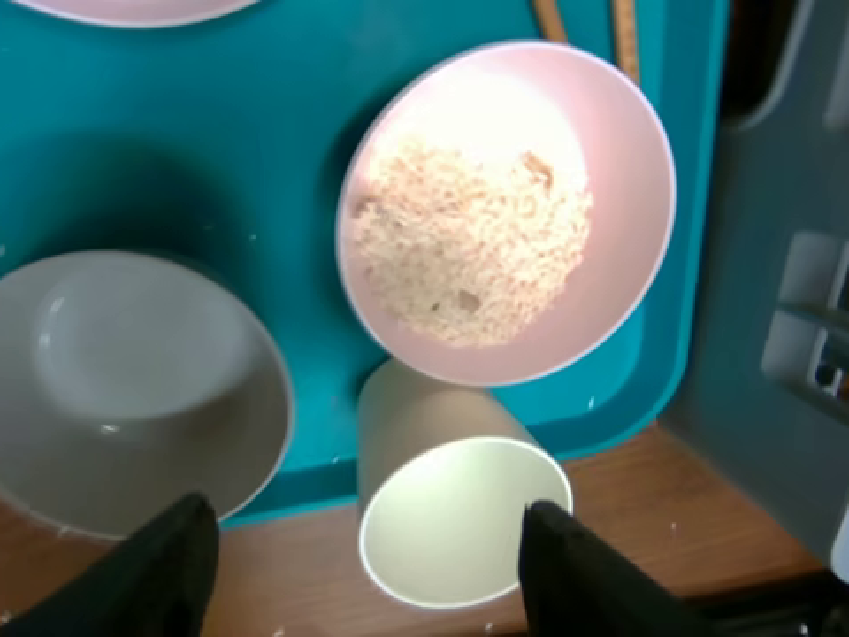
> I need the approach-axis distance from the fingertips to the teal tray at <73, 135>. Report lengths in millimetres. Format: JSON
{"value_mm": 146}
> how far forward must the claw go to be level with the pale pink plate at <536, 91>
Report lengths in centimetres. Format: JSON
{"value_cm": 15.8}
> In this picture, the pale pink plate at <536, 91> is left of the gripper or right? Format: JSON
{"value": "right"}
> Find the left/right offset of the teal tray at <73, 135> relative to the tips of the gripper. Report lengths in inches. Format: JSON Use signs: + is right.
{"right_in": -4.3}
